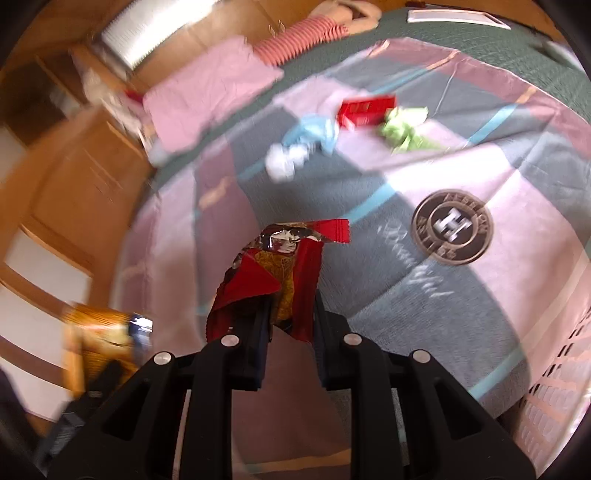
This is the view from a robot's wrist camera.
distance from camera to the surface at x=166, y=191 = 57.5 centimetres
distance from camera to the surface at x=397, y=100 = 28.1 centimetres
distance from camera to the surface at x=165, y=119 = 61.9 centimetres
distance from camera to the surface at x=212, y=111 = 61.6 centimetres
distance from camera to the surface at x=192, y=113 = 61.9 centimetres
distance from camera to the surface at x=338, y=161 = 27.7 centimetres
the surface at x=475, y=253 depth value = 14.4 centimetres
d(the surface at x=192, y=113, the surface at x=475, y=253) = 80.4 centimetres
